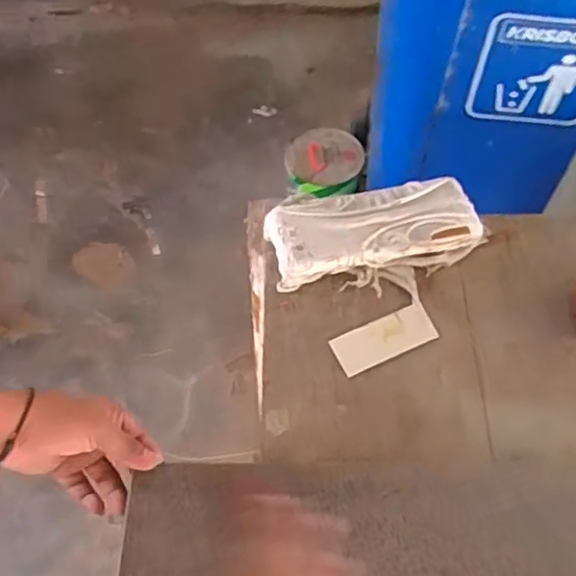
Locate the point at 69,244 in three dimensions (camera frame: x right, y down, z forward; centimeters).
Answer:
(-56.3, -11.2, 166.6)

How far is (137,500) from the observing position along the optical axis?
0.513 meters

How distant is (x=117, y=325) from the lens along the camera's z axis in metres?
1.528

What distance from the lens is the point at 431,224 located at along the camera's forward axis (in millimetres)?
633

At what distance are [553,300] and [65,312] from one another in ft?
4.033

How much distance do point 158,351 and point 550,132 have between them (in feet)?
3.066

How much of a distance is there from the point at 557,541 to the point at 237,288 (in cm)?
107.4

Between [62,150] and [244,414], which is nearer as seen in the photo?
[244,414]

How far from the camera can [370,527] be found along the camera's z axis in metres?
0.504

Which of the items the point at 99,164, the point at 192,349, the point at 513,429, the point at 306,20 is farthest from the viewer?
the point at 306,20

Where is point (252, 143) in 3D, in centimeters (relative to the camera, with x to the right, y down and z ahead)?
(-10.5, -42.5, 190.3)

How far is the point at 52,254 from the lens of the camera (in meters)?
1.660

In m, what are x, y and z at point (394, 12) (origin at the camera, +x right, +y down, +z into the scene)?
(0.192, -0.496, 1.162)

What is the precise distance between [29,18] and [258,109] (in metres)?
0.881

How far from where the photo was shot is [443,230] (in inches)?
24.97

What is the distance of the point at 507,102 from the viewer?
1115mm

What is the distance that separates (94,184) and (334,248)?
1.352 meters

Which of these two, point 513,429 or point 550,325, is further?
point 550,325

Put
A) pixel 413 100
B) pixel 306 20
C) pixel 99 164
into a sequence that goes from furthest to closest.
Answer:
pixel 306 20 → pixel 99 164 → pixel 413 100

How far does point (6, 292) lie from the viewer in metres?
1.610

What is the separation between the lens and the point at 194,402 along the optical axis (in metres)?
1.393

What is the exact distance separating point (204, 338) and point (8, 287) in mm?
542

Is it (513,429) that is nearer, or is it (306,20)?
(513,429)
